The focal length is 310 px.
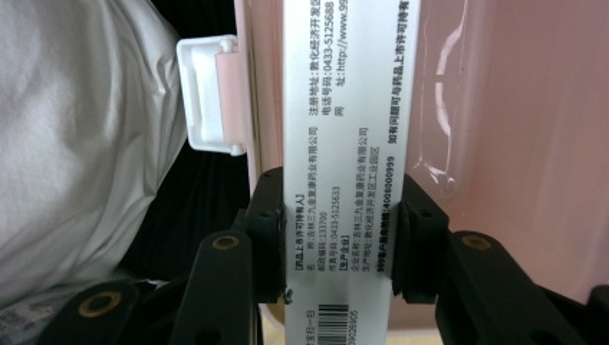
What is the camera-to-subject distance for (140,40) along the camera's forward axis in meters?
0.255

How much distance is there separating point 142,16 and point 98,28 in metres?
0.036

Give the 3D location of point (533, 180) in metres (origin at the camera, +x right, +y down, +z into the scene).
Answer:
(0.129, 0.005, 0.174)

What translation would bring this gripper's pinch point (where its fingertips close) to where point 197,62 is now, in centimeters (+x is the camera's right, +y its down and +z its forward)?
(-5.4, -5.3, 1.9)

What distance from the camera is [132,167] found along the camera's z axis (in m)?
0.274

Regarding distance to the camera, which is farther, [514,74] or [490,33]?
[490,33]

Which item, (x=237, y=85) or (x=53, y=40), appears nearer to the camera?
(x=237, y=85)

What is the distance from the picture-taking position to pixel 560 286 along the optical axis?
0.154 m

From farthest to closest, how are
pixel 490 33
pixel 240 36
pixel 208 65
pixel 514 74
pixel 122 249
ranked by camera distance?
pixel 122 249 → pixel 490 33 → pixel 514 74 → pixel 208 65 → pixel 240 36

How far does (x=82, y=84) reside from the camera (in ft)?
0.713

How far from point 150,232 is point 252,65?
288mm

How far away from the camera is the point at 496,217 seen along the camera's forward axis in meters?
0.202

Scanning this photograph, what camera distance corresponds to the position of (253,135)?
0.115m

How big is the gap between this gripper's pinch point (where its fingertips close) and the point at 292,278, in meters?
0.038

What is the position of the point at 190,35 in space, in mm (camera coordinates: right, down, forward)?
(-109, -132, 299)

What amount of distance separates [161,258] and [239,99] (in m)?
0.305

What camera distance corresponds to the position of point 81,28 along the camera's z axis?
0.220 m

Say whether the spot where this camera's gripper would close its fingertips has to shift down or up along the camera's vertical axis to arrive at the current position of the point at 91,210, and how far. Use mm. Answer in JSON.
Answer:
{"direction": "down", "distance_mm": 24}

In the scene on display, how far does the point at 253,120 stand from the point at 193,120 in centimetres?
3.8

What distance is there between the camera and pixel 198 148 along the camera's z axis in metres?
0.137

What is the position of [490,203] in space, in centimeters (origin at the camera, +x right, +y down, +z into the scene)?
(12.7, 2.1, 21.1)

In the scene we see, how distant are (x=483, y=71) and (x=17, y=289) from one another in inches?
15.05

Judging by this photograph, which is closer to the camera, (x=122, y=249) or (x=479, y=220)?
(x=479, y=220)

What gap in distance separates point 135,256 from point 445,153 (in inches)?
13.14

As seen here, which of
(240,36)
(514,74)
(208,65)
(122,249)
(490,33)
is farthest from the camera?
(122,249)

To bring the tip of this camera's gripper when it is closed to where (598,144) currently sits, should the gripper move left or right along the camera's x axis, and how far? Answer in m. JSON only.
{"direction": "right", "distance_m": 0.122}

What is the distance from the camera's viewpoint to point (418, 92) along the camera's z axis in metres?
0.235
